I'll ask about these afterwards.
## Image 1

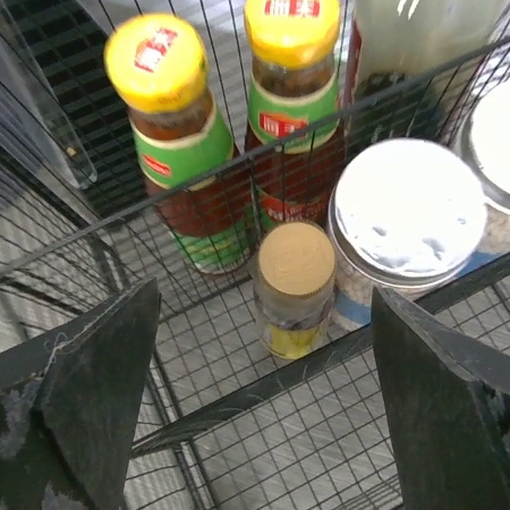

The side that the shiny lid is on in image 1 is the right.
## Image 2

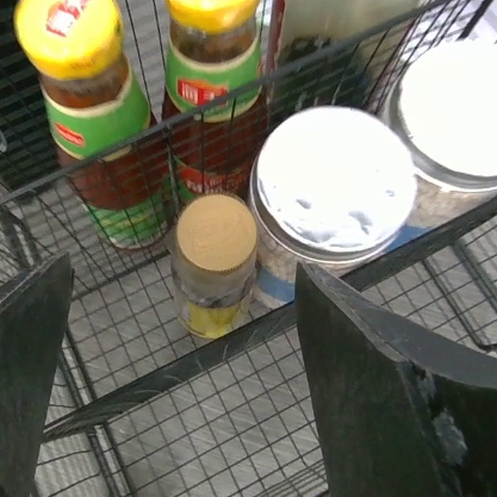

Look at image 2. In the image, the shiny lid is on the right.
